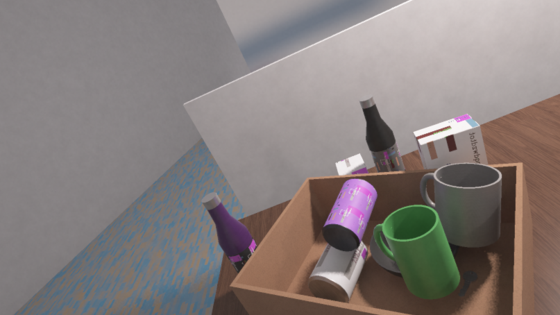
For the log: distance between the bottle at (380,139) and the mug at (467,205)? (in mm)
The vector from the bottle at (380,139) to the mug at (467,205) has a length of 277 mm.
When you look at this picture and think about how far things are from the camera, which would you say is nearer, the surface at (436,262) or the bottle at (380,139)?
From the camera's viewpoint, the closer of the surface at (436,262) and the bottle at (380,139) is the surface at (436,262).
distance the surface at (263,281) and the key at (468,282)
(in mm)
A straight line from the surface at (263,281) to the key at (468,282) would be 333 mm long.
